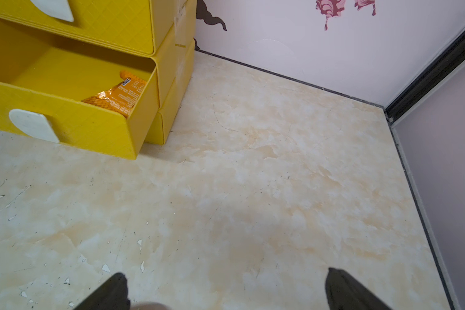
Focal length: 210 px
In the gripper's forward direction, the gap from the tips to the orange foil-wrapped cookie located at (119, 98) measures 20.2cm.
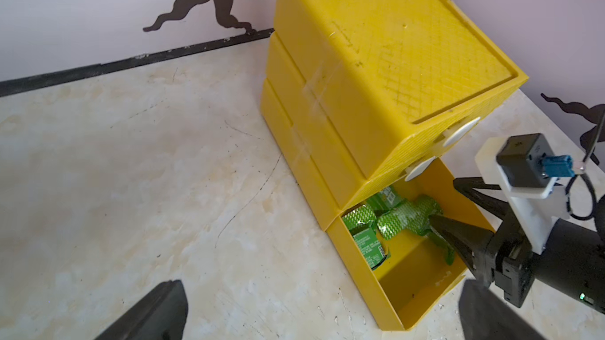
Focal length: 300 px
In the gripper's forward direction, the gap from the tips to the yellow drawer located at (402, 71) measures 18.9cm.
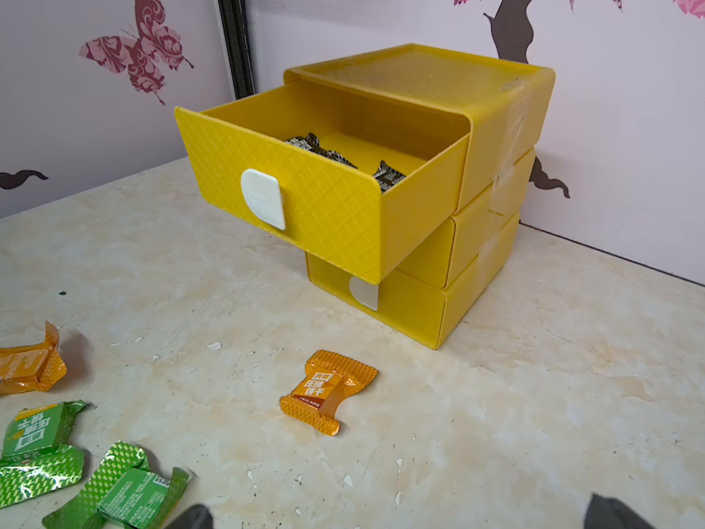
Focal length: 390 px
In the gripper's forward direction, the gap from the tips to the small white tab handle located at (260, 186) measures 19.2cm.
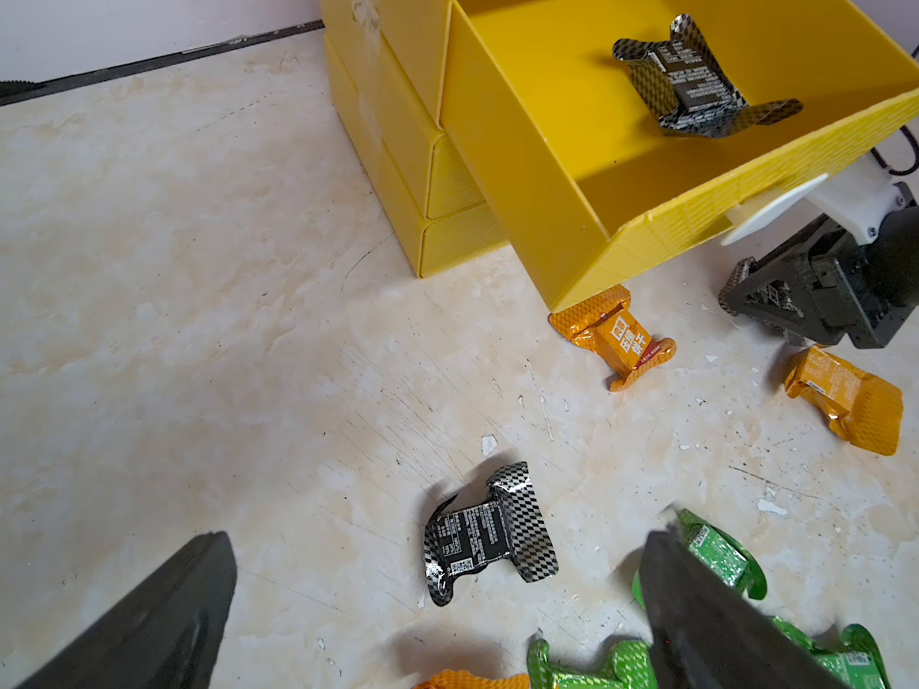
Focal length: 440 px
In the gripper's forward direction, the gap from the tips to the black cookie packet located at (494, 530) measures 12.6cm.
